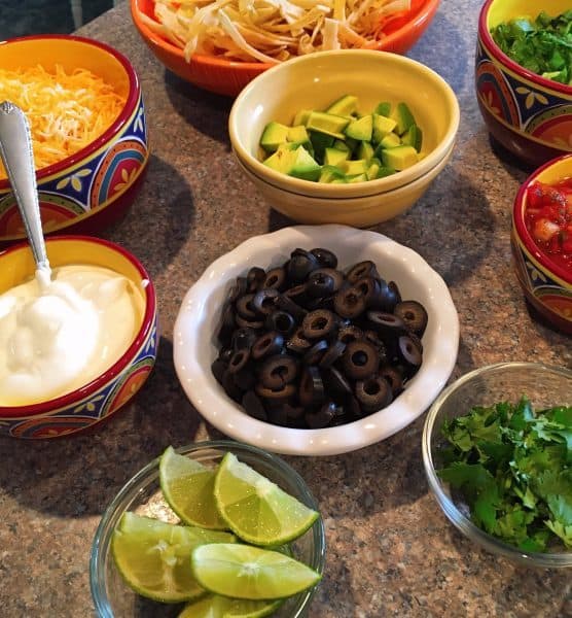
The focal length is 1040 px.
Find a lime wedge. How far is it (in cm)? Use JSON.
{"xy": [249, 572], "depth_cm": 44.3}
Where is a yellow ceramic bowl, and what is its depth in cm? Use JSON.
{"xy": [319, 95], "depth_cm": 64.3}
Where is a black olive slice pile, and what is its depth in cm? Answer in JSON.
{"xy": [316, 342], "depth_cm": 51.6}
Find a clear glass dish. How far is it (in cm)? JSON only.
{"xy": [155, 507], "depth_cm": 49.8}
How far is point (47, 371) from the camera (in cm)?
51.3
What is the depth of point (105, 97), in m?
0.652
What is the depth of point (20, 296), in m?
0.560
